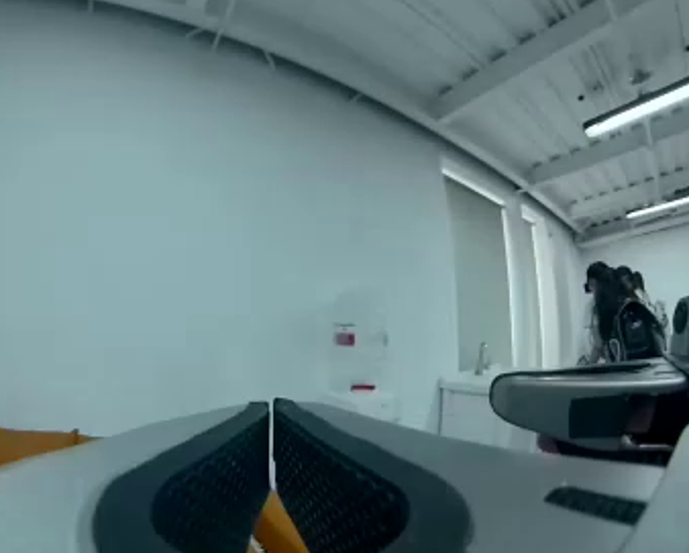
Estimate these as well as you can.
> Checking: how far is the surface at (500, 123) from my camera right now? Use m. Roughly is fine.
2.54
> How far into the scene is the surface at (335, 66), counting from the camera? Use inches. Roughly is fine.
65
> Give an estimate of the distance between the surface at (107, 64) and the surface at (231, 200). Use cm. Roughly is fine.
93
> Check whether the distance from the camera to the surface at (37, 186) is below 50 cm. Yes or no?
No
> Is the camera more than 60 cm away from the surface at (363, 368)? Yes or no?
Yes
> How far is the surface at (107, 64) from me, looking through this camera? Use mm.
958
